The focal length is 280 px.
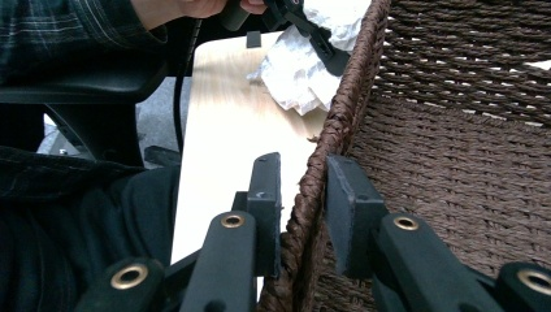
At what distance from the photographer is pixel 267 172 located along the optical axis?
0.298 ft

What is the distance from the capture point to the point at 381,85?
10.92 inches

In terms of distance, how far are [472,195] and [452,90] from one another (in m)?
0.102

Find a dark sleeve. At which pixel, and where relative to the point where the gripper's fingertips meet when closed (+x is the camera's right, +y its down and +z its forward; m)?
(73, 39), offset (-0.208, -0.124, 0.164)

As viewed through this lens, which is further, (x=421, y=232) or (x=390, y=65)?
(x=390, y=65)

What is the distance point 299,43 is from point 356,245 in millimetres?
183

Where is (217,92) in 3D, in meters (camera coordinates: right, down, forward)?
(-0.066, -0.074, 0.328)

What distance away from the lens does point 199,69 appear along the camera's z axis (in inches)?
14.29

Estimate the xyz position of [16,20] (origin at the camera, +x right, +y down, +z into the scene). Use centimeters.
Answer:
(-23.8, -12.6, 26.0)

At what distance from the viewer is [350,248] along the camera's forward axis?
0.249ft

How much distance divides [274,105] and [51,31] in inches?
8.95

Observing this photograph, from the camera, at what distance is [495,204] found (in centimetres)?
20.7

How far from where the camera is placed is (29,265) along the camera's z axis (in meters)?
0.221

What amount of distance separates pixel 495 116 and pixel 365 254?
0.859 feet

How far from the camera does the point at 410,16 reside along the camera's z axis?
23.7 centimetres

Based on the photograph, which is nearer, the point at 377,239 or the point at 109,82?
the point at 377,239

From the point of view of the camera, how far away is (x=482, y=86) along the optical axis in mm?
248
